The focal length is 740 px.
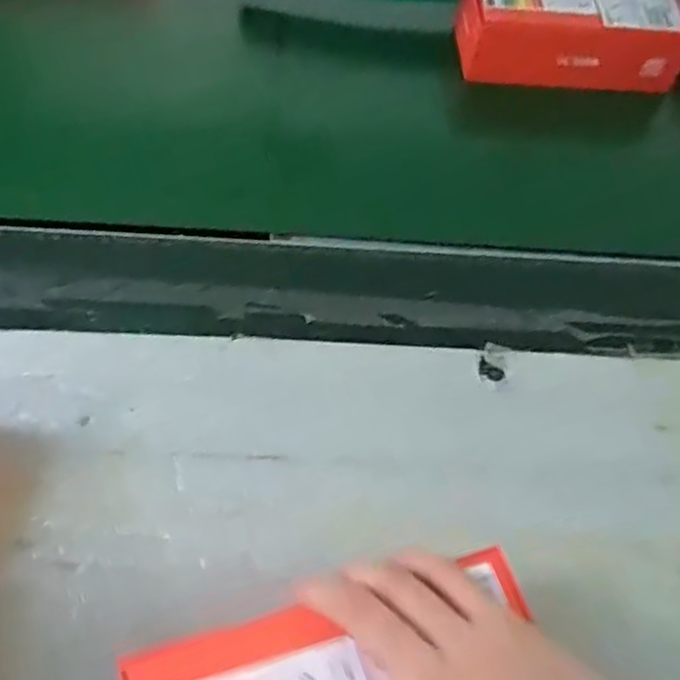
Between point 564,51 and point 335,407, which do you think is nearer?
point 335,407

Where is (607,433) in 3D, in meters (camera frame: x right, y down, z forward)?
(0.157, 0.055, 0.462)

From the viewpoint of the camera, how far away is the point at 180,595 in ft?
1.265

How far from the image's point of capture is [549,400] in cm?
47.0

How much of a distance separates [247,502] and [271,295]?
0.470ft

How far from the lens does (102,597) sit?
14.91 inches

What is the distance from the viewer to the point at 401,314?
0.502 meters

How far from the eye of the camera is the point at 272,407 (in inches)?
17.62

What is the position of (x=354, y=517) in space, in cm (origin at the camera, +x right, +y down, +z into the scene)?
(0.6, 9.9, 41.8)

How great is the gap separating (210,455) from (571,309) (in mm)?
263

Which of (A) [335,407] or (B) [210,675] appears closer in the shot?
(B) [210,675]

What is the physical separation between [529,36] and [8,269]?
45.4 cm

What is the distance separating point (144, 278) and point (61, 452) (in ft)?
0.427

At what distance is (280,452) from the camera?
0.435 meters

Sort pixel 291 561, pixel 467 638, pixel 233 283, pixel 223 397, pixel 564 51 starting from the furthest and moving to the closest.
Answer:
pixel 564 51 > pixel 233 283 > pixel 223 397 > pixel 291 561 > pixel 467 638

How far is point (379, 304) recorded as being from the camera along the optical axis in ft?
1.652

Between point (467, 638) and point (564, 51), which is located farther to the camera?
point (564, 51)

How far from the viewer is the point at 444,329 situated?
49.6 centimetres

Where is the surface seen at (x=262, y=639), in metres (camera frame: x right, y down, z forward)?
(-0.036, 0.134, 0.333)

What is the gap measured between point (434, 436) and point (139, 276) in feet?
0.718

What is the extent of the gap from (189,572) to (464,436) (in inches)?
7.00

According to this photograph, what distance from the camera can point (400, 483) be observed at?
428 mm

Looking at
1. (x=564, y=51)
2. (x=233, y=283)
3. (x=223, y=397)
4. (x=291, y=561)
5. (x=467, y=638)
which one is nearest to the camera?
(x=467, y=638)
